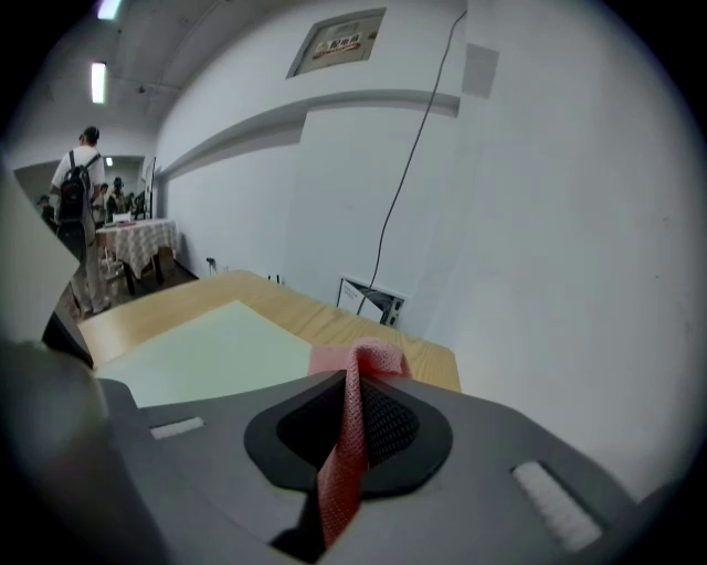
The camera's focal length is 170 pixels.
### dist the point at (x=211, y=181) to the point at (x=470, y=322)? I need it in inches. Reply in plain English.
Around 77.0 inches, point to point.

### Pick the nearer of the point at (x=343, y=171) and the point at (x=211, y=181). Reply in plain English.
It's the point at (x=343, y=171).

### which one is more distant the point at (x=227, y=171) or the point at (x=302, y=144)
Reply in plain English.
The more distant is the point at (x=227, y=171).

### Which is the closer of the two, the point at (x=423, y=227) or the point at (x=485, y=173)? Reply in plain English.
The point at (x=485, y=173), it seems.

### Please report the distance between the lens and the point at (x=470, y=322). I need it in inches. Reply in plain English.
Maybe 10.5 inches.

### How far does the point at (x=302, y=144) sit from the point at (x=227, y=171)? I need it in inches. Reply in plain English.
About 33.9 inches apart.

### Any idea how far the point at (x=485, y=173) is from the point at (x=343, y=171)? I need it in inches. Reply in plain English.
20.1 inches or so.

